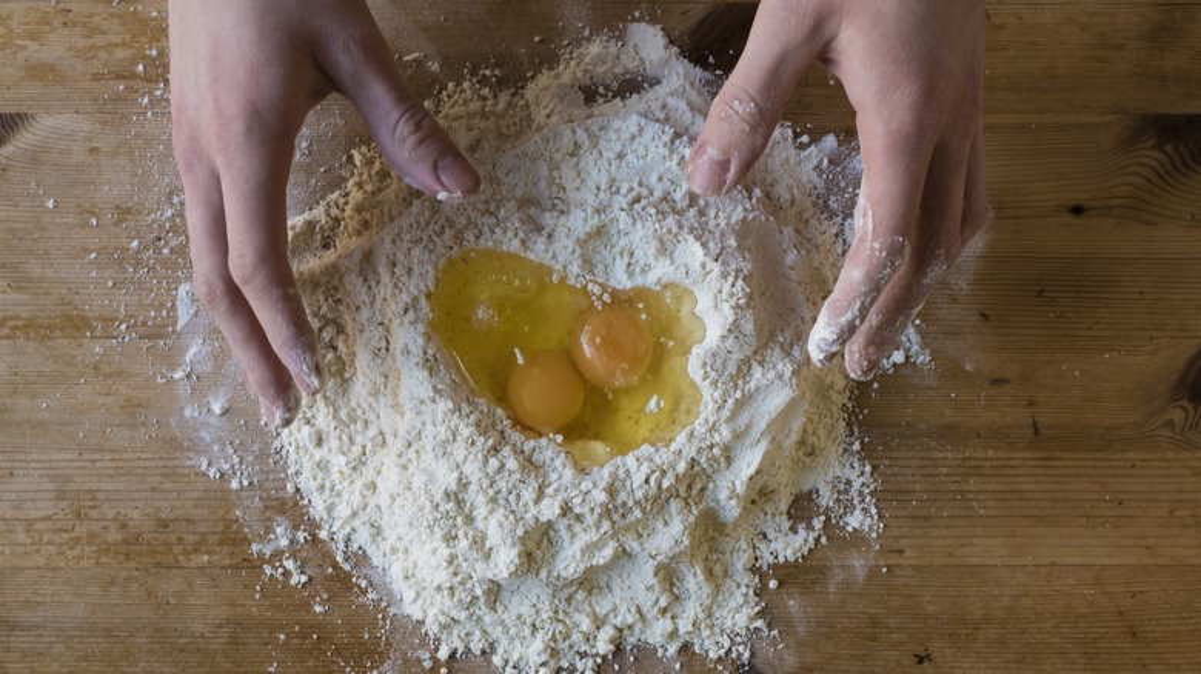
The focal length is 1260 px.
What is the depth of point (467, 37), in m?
0.472
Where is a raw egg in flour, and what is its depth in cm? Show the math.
Location: (572, 351)
Edges: (430, 296), (698, 407)
Apparent size = √((698 - 430)² + (407 - 296)²) = 290 px
Physical size ≈ 10.0 cm
Distance = focal length × physical size / apparent size = 1260 × 10.0 / 290 = 43.4 cm
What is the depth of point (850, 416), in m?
0.460
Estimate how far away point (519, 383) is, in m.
0.431
